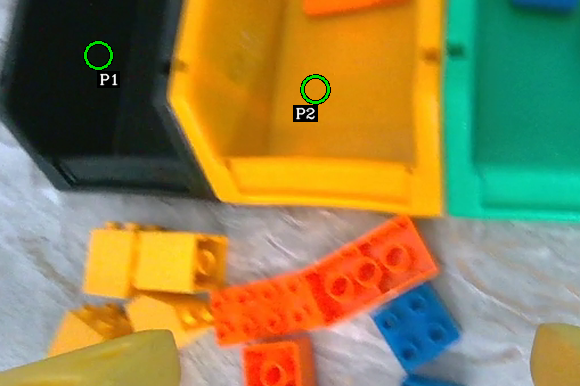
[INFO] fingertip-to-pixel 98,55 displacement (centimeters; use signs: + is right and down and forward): (-16.7, -2.2, 23.2)
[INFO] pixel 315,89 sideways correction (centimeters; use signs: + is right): -2.1
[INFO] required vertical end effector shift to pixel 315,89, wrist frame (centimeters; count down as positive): -0.8
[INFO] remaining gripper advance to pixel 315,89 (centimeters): 19.5
